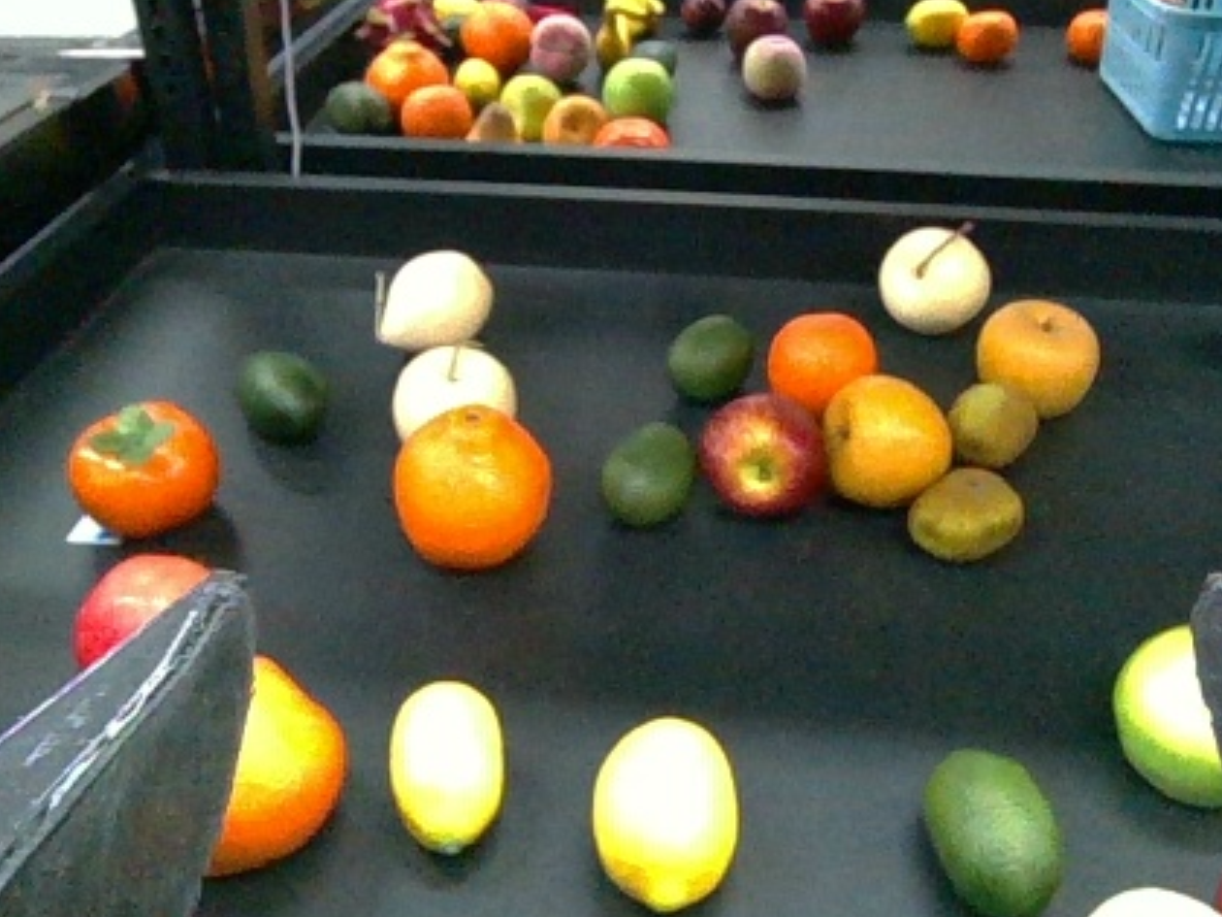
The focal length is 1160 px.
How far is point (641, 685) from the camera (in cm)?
64.1
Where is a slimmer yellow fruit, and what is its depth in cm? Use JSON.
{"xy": [449, 764], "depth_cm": 54.0}
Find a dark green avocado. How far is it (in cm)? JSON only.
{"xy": [996, 828], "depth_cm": 51.5}
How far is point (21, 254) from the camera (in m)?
0.928
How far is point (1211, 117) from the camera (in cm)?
139.7
